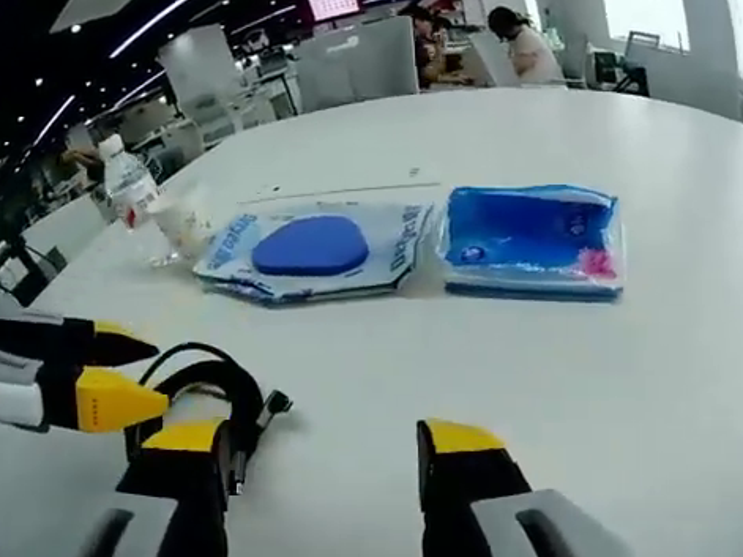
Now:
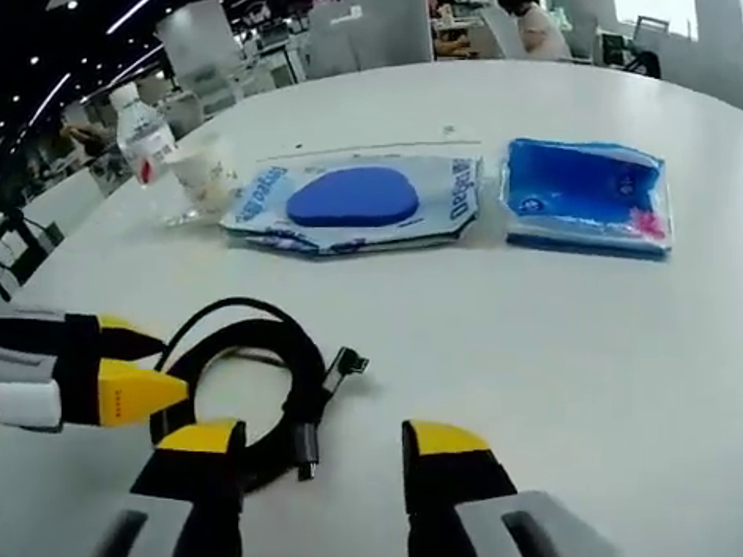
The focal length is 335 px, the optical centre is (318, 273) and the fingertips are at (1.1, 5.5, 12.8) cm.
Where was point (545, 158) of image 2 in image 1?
[488, 206]
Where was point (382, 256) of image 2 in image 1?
[329, 305]
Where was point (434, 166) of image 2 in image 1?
[386, 214]
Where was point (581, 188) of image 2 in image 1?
[527, 232]
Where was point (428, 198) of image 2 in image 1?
[377, 247]
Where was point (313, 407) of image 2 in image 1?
[249, 439]
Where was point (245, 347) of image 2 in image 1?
[206, 384]
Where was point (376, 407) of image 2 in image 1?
[309, 441]
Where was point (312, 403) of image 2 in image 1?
[248, 436]
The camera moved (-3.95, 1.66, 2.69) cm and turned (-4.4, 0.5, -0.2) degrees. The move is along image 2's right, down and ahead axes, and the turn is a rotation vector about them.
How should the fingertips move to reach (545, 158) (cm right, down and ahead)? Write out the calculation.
In image 1: (488, 206)
Lens distortion: too large to triangulate
Estimated depth: about 18.8 cm
Right of the camera: about 16.1 cm
Down from the camera: about -8.2 cm
From the fingertips = (right, down, depth) - fingertips = (16.1, -8.2, 18.8) - (1.1, 5.5, 12.8) = (15.0, -13.7, 6.0) cm
Between the fingers? no
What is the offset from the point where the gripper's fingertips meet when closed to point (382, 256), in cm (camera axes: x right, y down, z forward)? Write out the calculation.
In image 1: (329, 305)
Lens distortion: small
Without the rotation = (329, 305) rotated by (4.4, -0.5, 0.2) degrees = (326, 279)
Disparity in x = 326 - 382 = -56 px
Pixels from centre = 326 - 318 = 8 px
Depth = (focal length * move right - pixels from centre * move ahead) / disparity = (335 * (-3.95) - 8 * 2.69) / (-56) = (-1323.25 - 21.52) / (-56) = -1344.77 / (-56) = 24.0 cm
Right of the camera = (x - centre x) * depth / focal length = (382 - 318) * 24.0 / 335 = 4.6 cm
Down from the camera = (y - centre y) * depth / focal length = (256 - 273) * 24.0 / 335 = -1.2 cm
From the fingertips = (right, down, depth) - fingertips = (4.6, -1.2, 24.0) - (1.1, 5.5, 12.8) = (3.5, -6.7, 11.2) cm
Between the fingers? no
